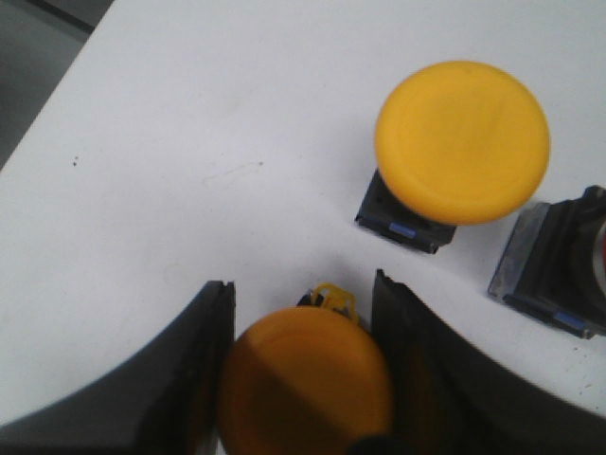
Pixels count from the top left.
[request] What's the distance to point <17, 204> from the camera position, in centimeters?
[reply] 18.4 centimeters
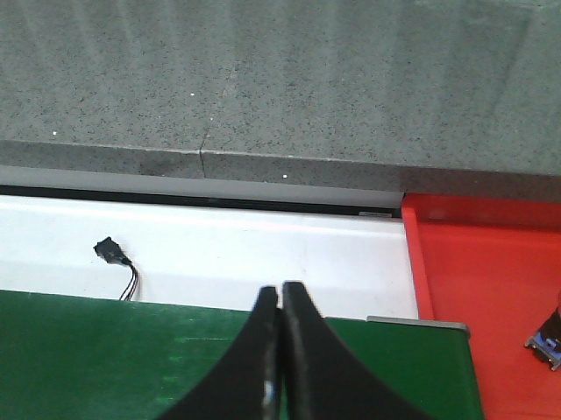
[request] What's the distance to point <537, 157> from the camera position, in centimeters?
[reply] 43.8 centimeters
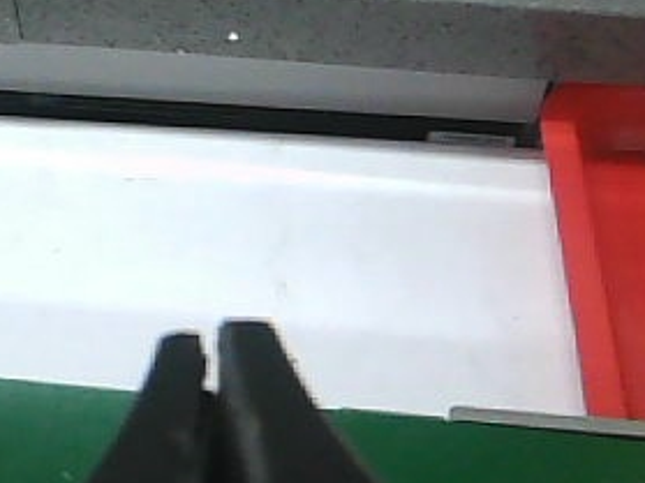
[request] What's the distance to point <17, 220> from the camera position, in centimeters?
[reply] 47.6 centimeters
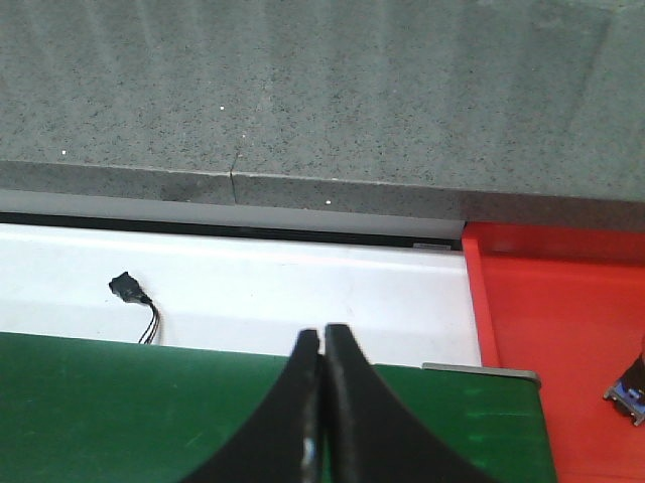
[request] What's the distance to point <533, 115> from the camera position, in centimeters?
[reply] 51.6 centimeters
